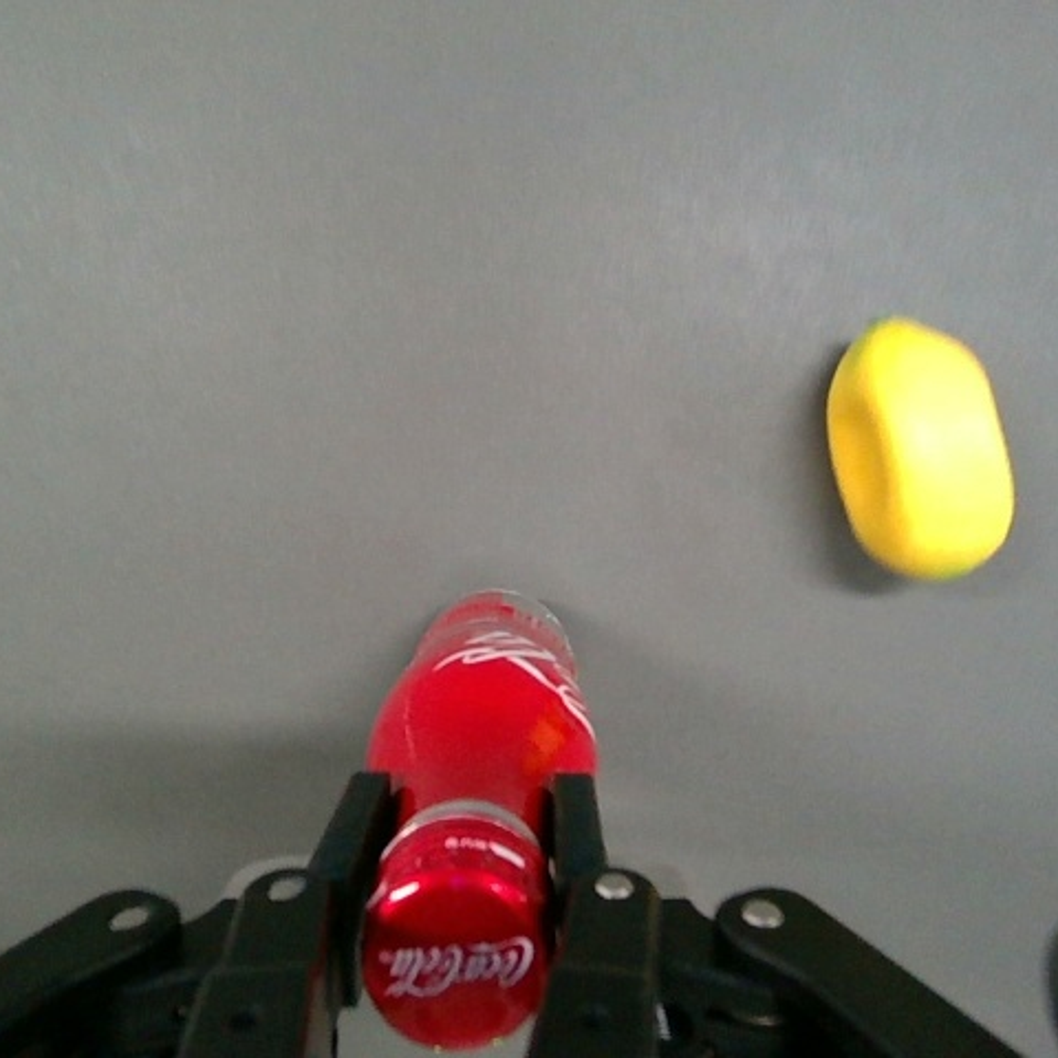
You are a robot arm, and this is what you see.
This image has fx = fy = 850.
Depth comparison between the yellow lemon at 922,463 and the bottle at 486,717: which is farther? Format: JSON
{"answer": "yellow lemon"}

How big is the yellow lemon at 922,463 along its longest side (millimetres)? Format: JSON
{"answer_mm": 86}

